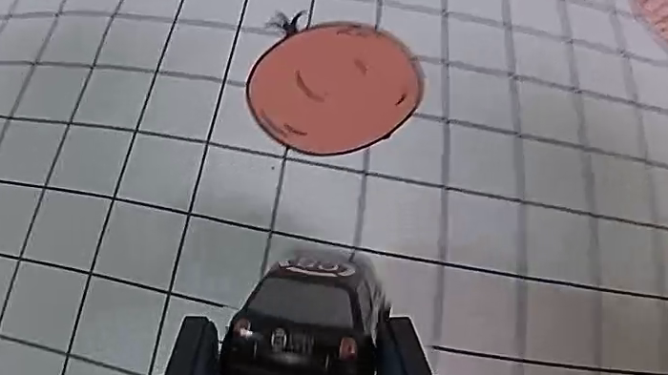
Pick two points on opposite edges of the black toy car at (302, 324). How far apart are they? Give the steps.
Actual size ≈ 2.8 cm
Edge pixels: (233, 316), (375, 334)
Size in pixels = √((375 - 233)² + (334 - 316)²) = 143 px
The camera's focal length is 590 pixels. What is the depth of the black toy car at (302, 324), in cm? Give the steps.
Distance = focal length · actual size / size in pixels = 590 · 2.8 / 143 = 11.6 cm
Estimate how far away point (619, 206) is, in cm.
20.1
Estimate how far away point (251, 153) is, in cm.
21.6
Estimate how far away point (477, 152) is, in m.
0.21
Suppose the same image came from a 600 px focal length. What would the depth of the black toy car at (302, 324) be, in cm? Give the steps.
Distance = focal length · actual size / size in pixels = 600 · 2.8 / 143 = 11.7 cm
